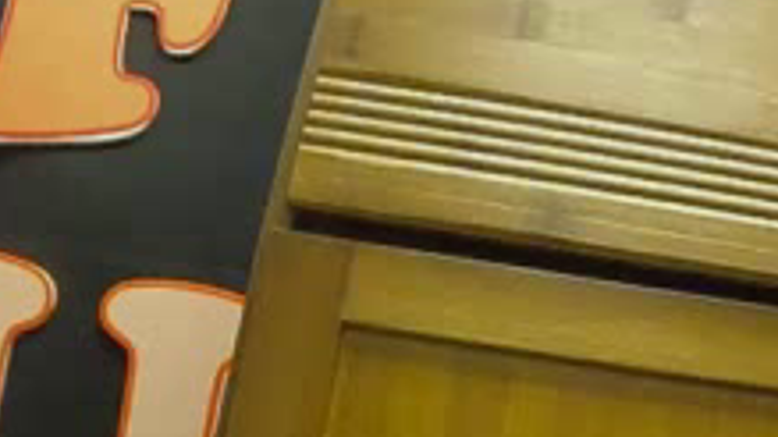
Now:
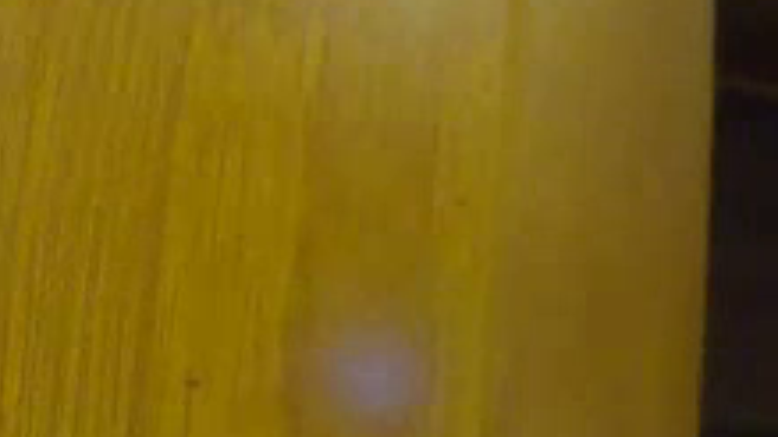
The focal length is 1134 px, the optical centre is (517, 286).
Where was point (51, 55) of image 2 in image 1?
out of view
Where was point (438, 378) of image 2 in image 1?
out of view
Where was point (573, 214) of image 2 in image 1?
out of view
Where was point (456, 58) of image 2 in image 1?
out of view
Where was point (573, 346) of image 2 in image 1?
out of view
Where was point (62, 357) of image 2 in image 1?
out of view
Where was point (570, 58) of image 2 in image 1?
out of view
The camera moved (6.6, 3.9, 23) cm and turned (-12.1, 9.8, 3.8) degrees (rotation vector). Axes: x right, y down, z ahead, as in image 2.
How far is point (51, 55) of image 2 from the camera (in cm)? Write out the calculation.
Same point in image 1: out of view, so can't triangulate
Depth by eye: about 14.5 cm
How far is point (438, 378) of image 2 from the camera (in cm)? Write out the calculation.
Same point in image 1: out of view, so can't triangulate
Depth by eye: about 15.4 cm
